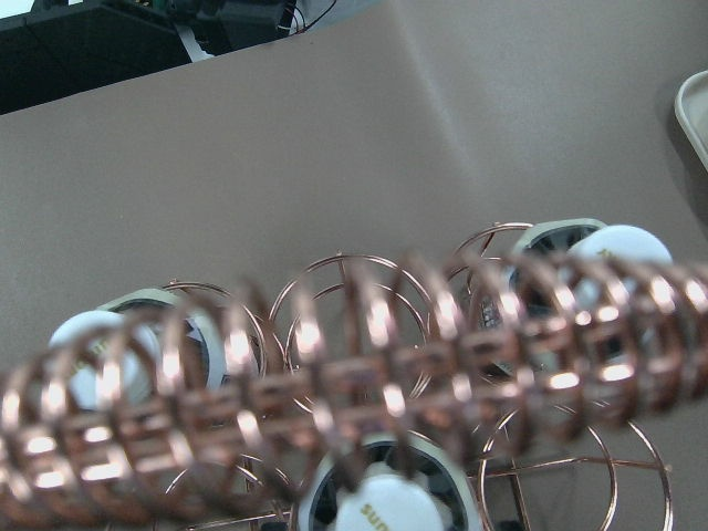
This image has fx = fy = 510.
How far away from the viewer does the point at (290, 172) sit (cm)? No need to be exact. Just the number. 41
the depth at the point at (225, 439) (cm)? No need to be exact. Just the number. 17
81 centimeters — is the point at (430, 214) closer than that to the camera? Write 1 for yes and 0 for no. 1
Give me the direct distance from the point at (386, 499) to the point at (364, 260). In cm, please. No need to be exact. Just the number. 25
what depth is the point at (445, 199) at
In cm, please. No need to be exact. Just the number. 40
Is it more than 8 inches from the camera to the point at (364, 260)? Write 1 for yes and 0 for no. 1
